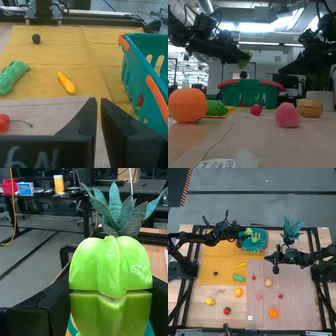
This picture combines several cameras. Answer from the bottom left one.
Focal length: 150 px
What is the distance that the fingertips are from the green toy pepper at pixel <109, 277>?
About 2.9cm from the green toy pepper at pixel <109, 277>.
